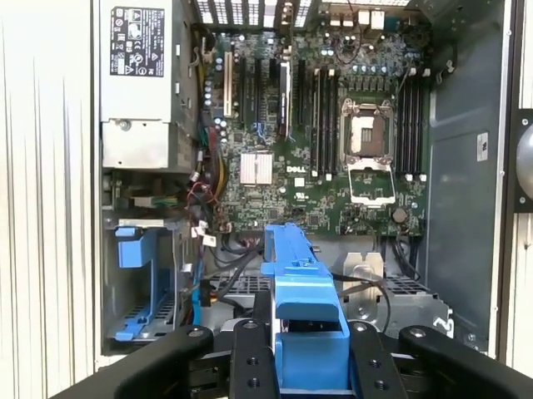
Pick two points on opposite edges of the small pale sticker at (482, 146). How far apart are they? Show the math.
True span ≈ 3.1 cm
Edges: (482, 133), (482, 160)
Apparent span = 160 - 133 = 27 px
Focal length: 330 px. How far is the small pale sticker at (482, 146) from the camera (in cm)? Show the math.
Depth = focal length · true span / apparent span = 330 · 3.1 / 27 = 37.9 cm
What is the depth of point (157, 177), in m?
0.442
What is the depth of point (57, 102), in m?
0.482
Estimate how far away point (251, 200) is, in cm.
47.6
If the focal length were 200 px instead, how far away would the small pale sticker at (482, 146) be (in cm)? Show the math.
Depth = focal length · true span / apparent span = 200 · 3.1 / 27 = 23.0 cm
